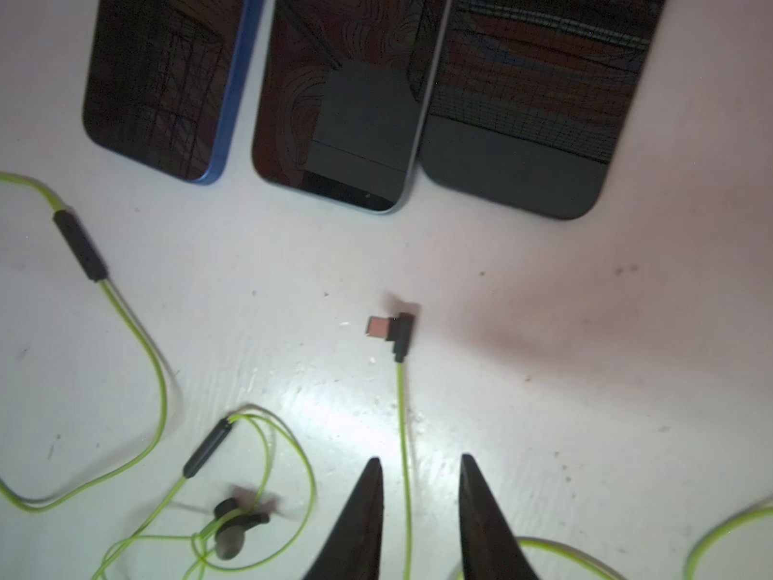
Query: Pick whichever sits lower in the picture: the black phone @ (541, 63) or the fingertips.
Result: In the picture, the fingertips appear lower than the black phone @ (541, 63).
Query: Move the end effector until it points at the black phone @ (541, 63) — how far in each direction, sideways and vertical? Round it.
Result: Approximately 4 cm to the right and 10 cm up.
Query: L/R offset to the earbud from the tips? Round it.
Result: Best guess: 9 cm to the left.
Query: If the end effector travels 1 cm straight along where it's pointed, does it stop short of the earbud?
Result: Yes.
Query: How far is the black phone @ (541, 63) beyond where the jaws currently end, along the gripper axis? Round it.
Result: 8 cm from the fingertips.
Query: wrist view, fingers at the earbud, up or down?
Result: Down, as the camera sees it.
